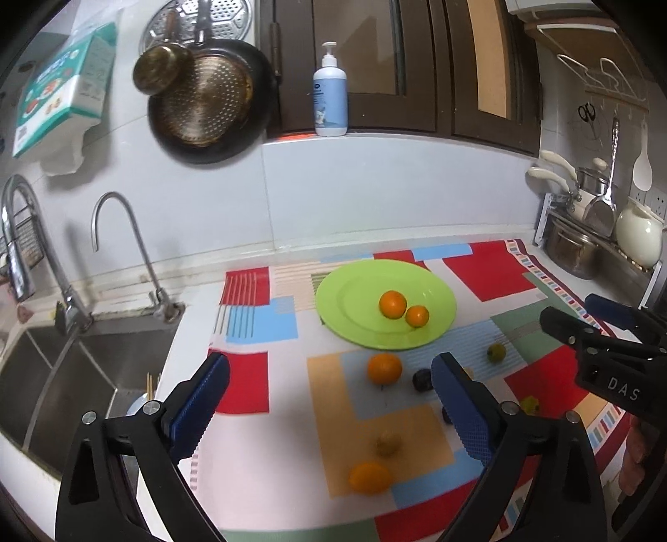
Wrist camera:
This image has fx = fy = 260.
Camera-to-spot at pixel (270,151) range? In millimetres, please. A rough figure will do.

382

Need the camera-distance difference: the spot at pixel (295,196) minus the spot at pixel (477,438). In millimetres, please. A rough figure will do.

376

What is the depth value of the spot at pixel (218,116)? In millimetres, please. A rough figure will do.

297

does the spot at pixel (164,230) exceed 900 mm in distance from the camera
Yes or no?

No

